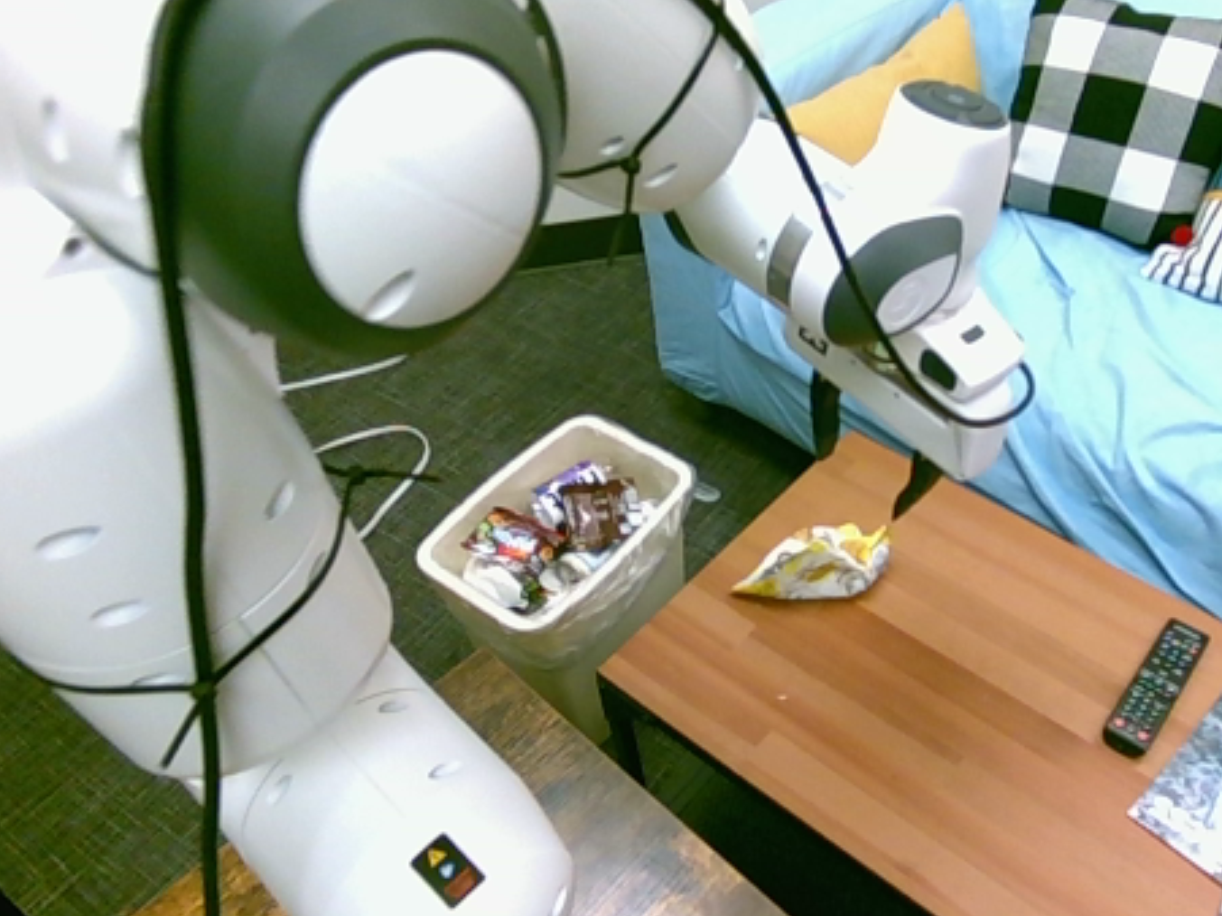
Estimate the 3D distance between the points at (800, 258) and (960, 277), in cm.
14.0
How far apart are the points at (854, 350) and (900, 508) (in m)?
0.14
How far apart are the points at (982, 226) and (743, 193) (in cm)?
15.6
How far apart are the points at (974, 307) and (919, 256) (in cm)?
13.7
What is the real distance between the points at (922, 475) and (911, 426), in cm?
4.8
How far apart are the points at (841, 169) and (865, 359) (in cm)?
18.9
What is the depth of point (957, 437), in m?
0.76
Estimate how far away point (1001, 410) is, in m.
0.75
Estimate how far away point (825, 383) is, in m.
0.86
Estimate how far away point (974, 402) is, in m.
0.73
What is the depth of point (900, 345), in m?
0.73
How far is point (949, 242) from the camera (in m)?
0.63
